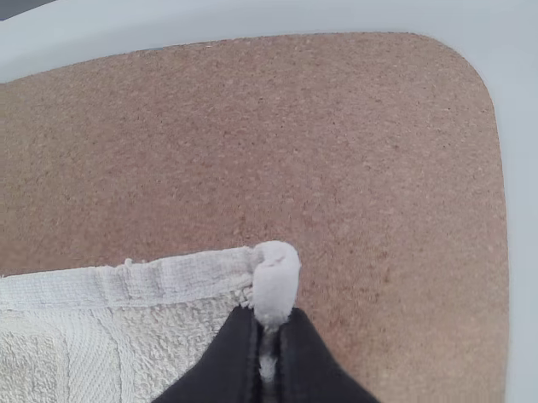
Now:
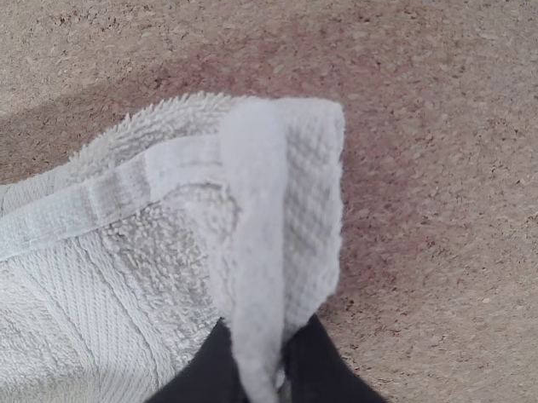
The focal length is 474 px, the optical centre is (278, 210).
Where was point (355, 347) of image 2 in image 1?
out of view
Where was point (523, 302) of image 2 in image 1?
out of view
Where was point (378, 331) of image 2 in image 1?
out of view
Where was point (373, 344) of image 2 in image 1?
out of view
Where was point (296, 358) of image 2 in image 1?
on the gripper
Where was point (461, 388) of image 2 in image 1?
out of view
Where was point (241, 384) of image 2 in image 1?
on the gripper
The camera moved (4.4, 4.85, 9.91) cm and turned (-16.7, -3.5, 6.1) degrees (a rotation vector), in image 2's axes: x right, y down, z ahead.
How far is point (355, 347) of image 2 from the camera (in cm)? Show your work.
Same point in image 1: out of view, so can't triangulate
Depth ≈ 10.6 cm
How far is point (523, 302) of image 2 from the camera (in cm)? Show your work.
Same point in image 1: out of view, so can't triangulate
Depth ≈ 9.8 cm
